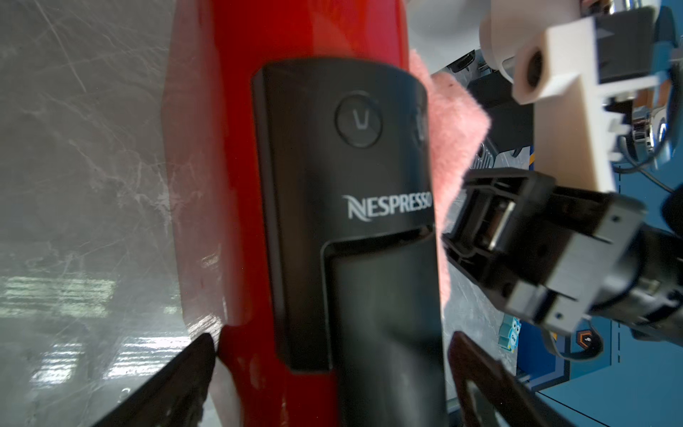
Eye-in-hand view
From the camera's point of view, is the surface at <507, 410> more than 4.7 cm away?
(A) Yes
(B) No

A

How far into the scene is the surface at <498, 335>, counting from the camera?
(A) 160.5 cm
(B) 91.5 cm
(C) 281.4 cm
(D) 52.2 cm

D

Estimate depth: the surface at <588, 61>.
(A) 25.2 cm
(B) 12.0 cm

B

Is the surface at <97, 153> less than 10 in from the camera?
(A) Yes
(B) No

A

